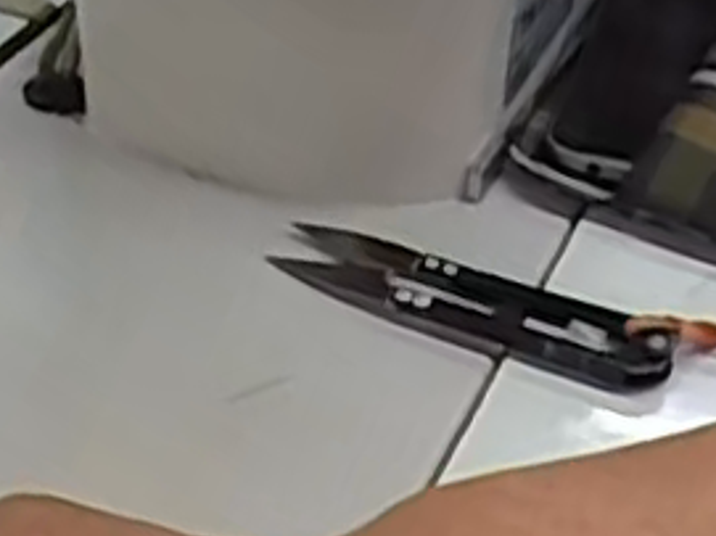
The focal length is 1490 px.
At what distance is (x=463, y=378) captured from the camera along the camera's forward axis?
35.2 cm

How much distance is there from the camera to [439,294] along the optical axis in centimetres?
36.4

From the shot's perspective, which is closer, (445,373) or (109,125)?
(445,373)

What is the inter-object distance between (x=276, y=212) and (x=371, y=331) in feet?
0.169

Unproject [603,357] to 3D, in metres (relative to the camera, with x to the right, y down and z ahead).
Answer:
(0.057, 0.021, 0.344)

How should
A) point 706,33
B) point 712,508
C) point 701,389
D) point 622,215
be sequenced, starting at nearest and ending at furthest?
point 712,508
point 701,389
point 622,215
point 706,33

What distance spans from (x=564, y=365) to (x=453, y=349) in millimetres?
28

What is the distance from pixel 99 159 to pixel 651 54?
0.568 feet

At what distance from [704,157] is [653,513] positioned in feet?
0.567

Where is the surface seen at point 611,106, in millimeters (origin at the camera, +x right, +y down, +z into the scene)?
(75, -48, 435)

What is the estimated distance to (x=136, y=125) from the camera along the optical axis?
41.3 centimetres

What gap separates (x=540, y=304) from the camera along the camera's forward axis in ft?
1.188

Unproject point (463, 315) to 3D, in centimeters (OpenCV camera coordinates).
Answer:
(2.6, 1.2, 36.0)

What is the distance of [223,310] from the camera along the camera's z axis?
1.205 ft

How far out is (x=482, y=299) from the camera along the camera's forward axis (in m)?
0.365

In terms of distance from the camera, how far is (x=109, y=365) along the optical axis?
1.161 ft

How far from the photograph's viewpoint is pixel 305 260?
0.381m

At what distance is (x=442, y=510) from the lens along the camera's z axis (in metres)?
0.258

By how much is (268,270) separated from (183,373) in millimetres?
40

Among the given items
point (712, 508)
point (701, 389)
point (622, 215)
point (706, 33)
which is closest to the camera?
point (712, 508)

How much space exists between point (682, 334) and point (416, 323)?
0.210 ft

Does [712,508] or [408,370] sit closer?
[712,508]

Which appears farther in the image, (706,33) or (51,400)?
(706,33)
